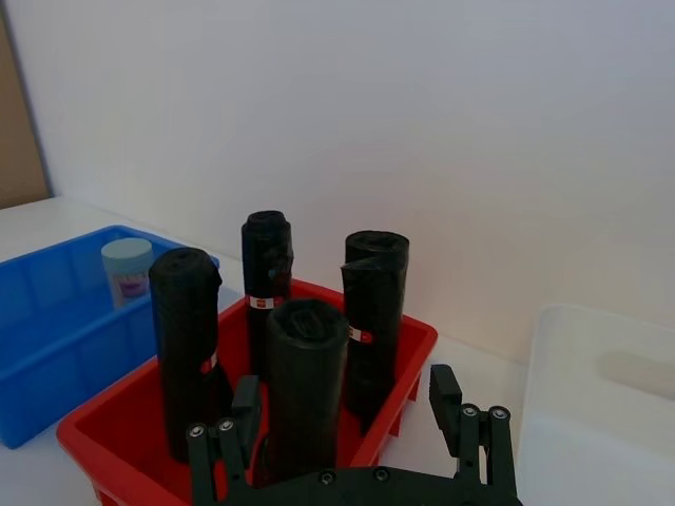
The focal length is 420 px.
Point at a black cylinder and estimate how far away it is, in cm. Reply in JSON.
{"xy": [186, 281], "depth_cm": 24.3}
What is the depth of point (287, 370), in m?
0.20
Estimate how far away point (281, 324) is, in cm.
21.0
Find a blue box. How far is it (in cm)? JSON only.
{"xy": [66, 343], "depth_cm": 32.3}
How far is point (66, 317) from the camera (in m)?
0.46
